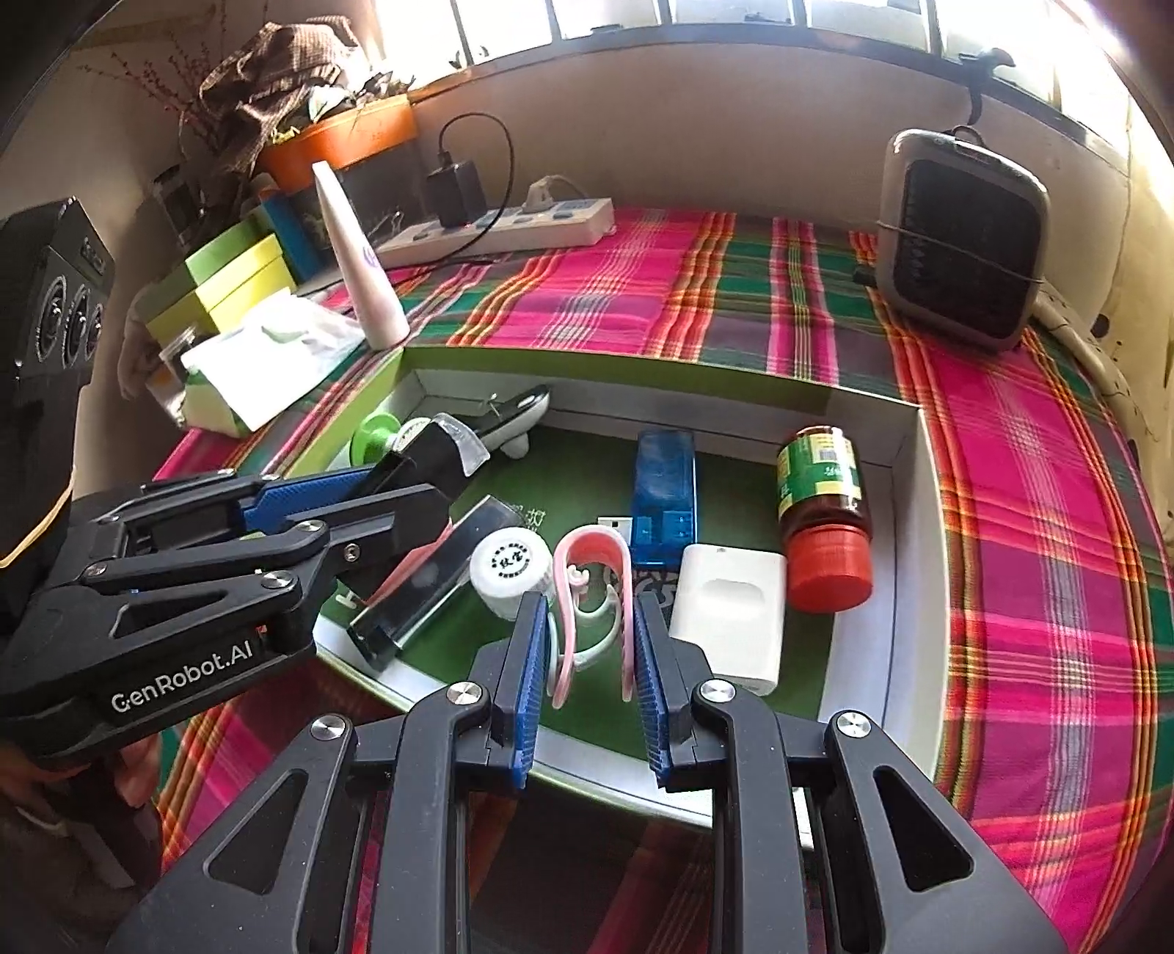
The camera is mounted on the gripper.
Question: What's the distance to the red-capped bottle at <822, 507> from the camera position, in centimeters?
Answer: 12.1 cm

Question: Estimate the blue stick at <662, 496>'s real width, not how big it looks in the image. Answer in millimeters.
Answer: 22 mm

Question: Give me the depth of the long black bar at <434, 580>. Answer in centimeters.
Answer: 15.2 cm

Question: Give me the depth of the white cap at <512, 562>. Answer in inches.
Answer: 5.5 in

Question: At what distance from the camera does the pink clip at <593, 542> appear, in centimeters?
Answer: 12.7 cm

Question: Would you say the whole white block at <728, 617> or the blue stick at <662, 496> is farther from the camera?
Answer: the blue stick

